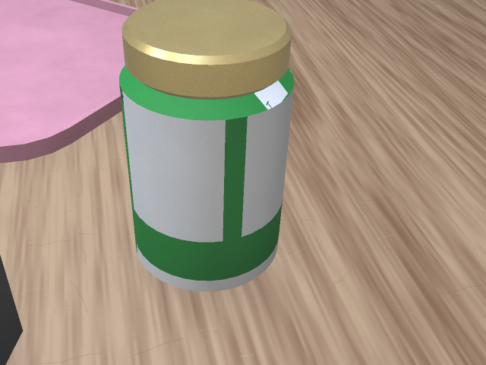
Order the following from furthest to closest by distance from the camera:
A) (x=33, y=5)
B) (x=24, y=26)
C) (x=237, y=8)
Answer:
(x=33, y=5) > (x=24, y=26) > (x=237, y=8)

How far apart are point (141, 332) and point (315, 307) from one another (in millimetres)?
70

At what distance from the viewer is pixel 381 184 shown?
0.992 ft

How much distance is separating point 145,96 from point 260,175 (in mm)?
49

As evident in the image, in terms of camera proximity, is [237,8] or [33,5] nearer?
[237,8]

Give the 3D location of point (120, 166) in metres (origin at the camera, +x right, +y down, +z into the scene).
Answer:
(-0.066, -0.009, 0.307)

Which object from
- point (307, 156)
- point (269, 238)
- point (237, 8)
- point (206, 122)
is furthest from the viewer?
point (307, 156)

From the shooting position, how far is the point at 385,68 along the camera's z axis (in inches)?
16.37

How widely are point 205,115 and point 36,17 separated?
33.4cm

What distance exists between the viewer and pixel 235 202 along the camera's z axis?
20.5 cm

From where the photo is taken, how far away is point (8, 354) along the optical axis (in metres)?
0.207

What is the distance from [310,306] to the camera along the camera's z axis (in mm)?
234

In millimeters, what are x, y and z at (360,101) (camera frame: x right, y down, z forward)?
(77, -53, 374)

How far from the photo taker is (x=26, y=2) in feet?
1.588

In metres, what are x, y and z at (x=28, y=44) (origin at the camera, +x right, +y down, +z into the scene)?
(-0.156, -0.100, 0.418)

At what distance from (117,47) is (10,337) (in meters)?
0.262

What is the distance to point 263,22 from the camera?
0.197 m

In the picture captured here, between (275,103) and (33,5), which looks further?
(33,5)

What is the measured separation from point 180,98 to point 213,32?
0.083 feet

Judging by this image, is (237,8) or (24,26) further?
(24,26)

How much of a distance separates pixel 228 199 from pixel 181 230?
23mm

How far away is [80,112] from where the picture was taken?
34.3 cm

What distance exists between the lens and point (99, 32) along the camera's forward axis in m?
0.440
